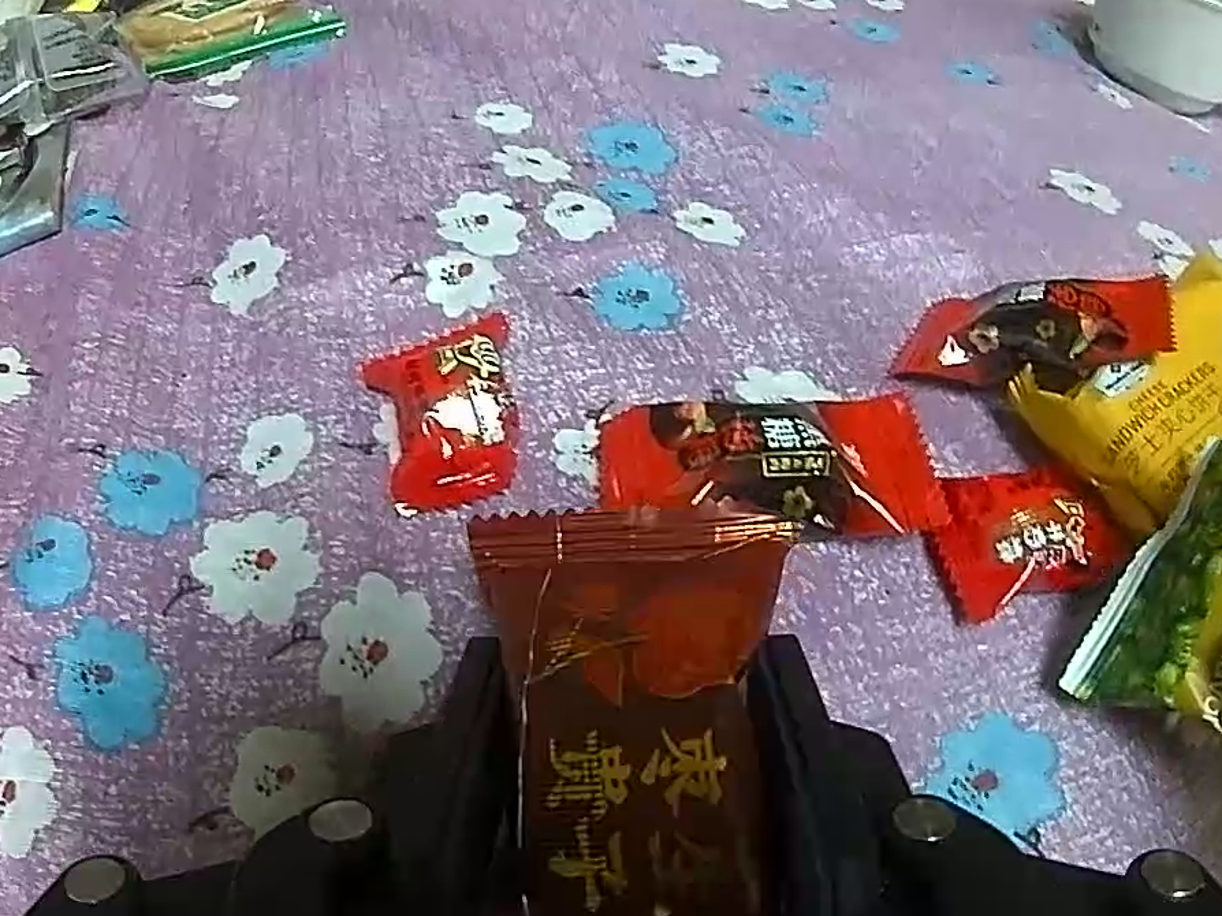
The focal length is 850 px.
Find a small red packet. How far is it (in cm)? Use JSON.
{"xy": [826, 468], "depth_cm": 15.1}
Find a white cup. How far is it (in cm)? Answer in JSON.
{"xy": [1176, 30], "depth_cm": 29.5}
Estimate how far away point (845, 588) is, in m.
0.150
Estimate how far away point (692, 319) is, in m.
0.193
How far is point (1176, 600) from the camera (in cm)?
11.9
